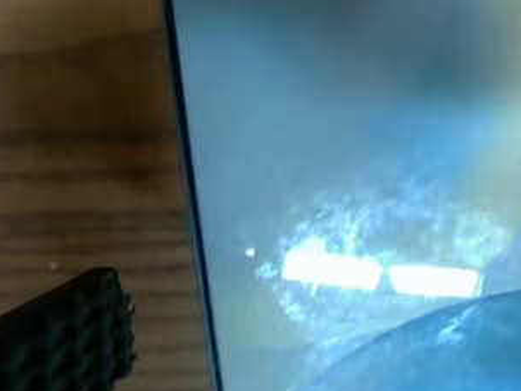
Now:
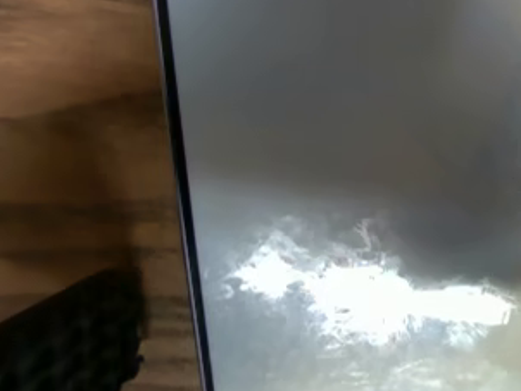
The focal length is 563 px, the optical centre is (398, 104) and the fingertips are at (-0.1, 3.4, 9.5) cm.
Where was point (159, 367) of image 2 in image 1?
[159, 275]
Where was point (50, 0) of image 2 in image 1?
out of view
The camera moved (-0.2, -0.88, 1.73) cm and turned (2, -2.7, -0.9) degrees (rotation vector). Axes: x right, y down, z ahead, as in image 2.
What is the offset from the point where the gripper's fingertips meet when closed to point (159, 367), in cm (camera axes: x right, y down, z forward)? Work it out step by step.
In image 1: (159, 275)
Lens distortion: small
Corrected for the turn = (159, 275) rotated by (-2, 2.7, 0.9) degrees = (185, 290)
Parallax in y = 290 − 367 = -77 px
Pixels from centre = 290 − 104 = 186 px
Depth = (focal length × move down − pixels from centre × move ahead) / parallax = (563 × (-0.88) − 186 × 1.73) / (-77) = (-495.44 − 321.78) / (-77) = -817.22 / (-77) = 10.6 cm
Right of the camera = (x − centre x) × depth / focal length = (159 − 398) × 10.6 / 563 = -4.5 cm
Down from the camera = (y − centre y) × depth / focal length = (367 − 104) × 10.6 / 563 = 5.0 cm
Offset = (right, down, depth) − fingertips = (-4.5, 5.0, 10.6) − (-0.1, 3.4, 9.5) = (-4.4, 1.6, 1.1) cm
Is that point where the fingertips would close? no
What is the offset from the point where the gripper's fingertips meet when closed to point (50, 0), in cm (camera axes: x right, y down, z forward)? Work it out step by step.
In image 1: out of view, so can't triangulate
Depth by eye ≈ 8.0 cm
Right of the camera = (x − centre x) × depth / focal length = (50 − 398) × 8.0 / 563 = -4.9 cm
Down from the camera = (y − centre y) × depth / focal length = (0 − 104) × 8.0 / 563 = -1.5 cm
Offset = (right, down, depth) − fingertips = (-4.9, -1.5, 8.0) − (-0.1, 3.4, 9.5) = (-4.8, -4.9, -1.5) cm
Is that point where the fingertips would close? no
